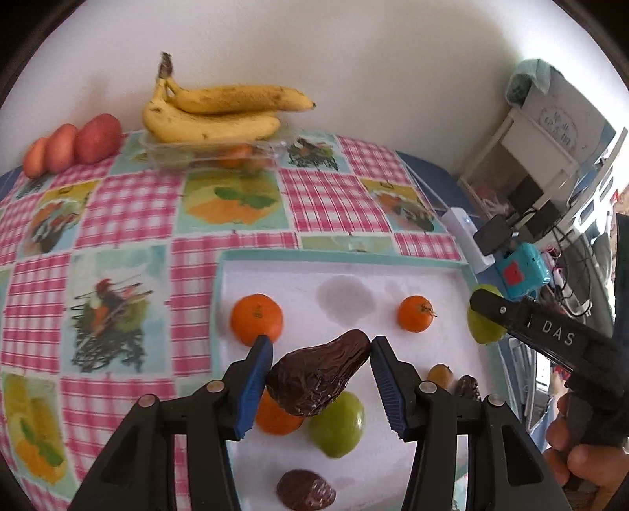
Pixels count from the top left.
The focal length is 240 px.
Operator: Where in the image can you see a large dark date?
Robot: (315, 379)
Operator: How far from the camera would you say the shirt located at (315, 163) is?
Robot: Shirt not visible
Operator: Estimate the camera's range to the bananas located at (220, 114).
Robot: 23.4 cm
